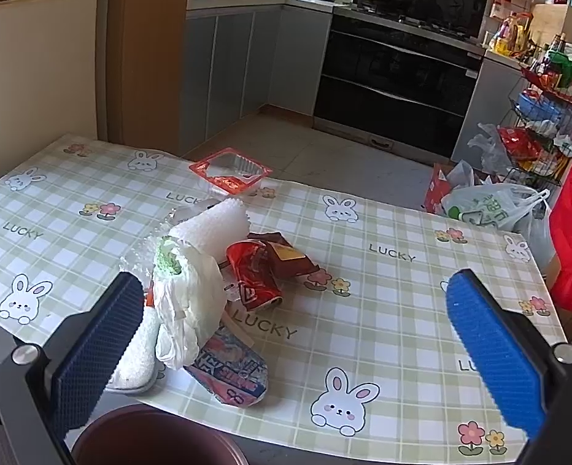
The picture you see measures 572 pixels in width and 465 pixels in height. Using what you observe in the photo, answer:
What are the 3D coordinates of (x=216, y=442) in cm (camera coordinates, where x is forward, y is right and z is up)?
(51.4, -10.6, -32.9)

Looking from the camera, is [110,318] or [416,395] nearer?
[110,318]

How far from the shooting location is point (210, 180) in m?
0.73

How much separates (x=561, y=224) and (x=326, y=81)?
5.454 ft

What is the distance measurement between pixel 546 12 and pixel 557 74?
755mm

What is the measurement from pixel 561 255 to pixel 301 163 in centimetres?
138.8

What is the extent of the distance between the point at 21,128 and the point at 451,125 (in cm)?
213.3

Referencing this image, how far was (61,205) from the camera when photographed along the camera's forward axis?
2.178 feet

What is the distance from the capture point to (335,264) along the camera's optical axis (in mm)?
672

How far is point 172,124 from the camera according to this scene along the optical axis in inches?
51.44

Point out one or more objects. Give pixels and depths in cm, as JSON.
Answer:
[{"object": "green-checked rabbit-print tabletop", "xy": [394, 269], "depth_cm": 68.4}]

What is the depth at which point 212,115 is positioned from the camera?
1.77 m

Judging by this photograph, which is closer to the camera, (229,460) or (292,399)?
(292,399)

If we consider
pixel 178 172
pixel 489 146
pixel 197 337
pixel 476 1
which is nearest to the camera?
pixel 197 337

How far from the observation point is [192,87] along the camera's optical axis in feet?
4.91

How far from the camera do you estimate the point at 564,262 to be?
0.86 meters

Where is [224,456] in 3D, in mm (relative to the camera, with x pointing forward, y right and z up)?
(518, -97, -360)

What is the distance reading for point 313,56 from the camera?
211.0cm
